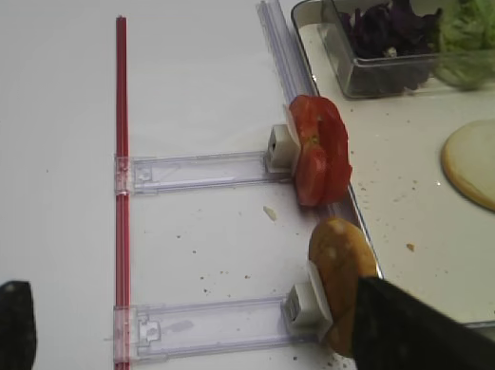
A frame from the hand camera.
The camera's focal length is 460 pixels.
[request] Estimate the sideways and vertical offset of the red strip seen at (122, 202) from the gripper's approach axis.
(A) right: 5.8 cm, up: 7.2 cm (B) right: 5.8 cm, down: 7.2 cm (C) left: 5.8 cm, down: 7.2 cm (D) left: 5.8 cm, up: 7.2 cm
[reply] C
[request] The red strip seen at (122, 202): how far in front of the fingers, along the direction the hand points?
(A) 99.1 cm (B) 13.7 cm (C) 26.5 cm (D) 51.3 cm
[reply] C
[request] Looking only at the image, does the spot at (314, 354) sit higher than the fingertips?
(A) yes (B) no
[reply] B
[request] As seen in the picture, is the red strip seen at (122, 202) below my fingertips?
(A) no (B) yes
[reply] A
